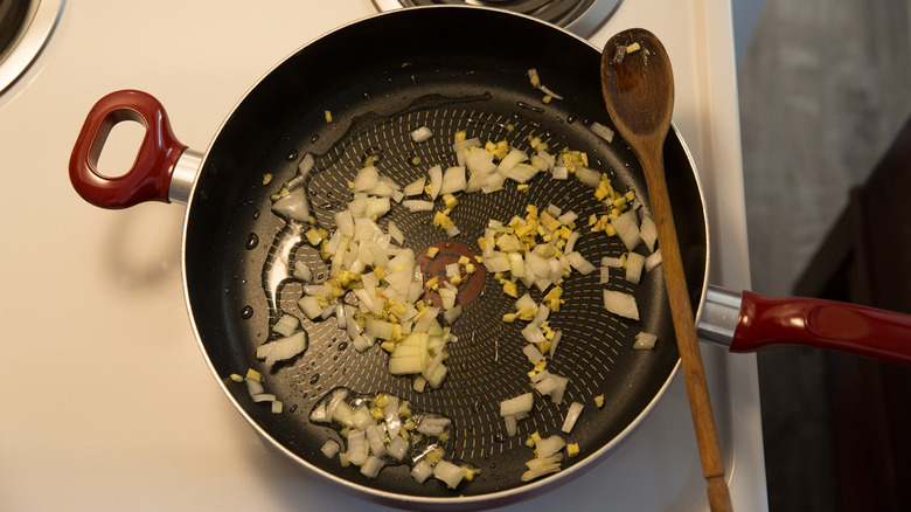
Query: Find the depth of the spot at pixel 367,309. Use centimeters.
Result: About 56.0 centimeters.
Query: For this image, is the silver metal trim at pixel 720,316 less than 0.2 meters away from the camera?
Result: No
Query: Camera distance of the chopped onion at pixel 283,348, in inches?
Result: Approximately 21.9 inches.
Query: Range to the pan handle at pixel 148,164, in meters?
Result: Roughly 0.514 meters from the viewpoint.
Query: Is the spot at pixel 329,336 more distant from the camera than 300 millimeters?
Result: Yes
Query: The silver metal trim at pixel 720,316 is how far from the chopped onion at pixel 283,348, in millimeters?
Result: I get 260 millimeters.
